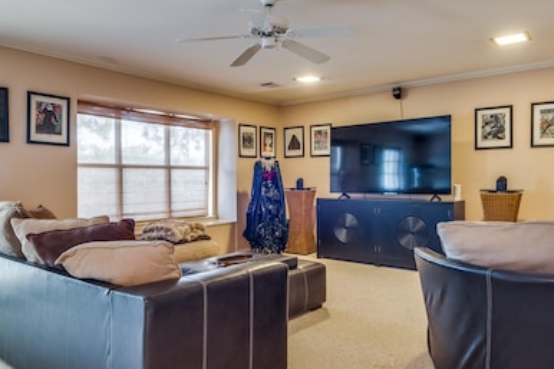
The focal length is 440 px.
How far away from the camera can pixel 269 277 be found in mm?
2093

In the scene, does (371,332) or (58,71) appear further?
(58,71)

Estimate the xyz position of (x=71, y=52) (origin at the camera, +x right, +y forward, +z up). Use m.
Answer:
(-1.97, 4.21, 1.26)

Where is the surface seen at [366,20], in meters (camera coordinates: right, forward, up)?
(0.70, 3.49, 1.27)

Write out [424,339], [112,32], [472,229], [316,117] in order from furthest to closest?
[316,117], [112,32], [424,339], [472,229]

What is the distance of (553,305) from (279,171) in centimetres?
459

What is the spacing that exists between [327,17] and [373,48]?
967 millimetres

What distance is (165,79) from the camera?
5.27m

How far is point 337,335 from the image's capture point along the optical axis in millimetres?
2985

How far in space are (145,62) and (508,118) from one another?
4.02 meters

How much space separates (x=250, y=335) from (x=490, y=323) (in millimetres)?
1047

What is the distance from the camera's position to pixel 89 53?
4.26 m

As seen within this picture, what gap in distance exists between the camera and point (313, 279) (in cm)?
344

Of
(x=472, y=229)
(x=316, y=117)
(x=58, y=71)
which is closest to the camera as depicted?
(x=472, y=229)

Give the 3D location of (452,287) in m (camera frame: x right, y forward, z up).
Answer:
(0.81, 2.03, -0.48)

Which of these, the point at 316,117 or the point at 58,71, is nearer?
the point at 58,71

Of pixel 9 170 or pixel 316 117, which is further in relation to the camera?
pixel 316 117

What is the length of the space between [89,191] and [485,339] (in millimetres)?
4193

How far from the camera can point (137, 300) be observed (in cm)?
158

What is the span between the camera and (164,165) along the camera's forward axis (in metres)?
5.66

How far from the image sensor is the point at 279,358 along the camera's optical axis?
7.19 ft

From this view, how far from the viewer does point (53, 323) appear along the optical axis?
195 centimetres

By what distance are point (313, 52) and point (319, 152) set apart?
3.49 metres
